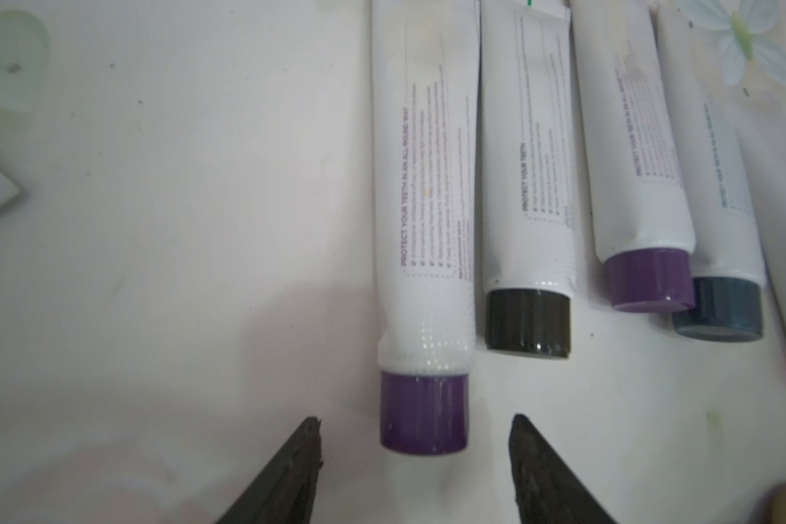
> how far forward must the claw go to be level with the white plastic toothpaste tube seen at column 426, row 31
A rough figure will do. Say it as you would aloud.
three inches
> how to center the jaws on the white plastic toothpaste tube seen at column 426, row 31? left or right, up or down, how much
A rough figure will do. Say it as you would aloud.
right by zero inches / up by four inches
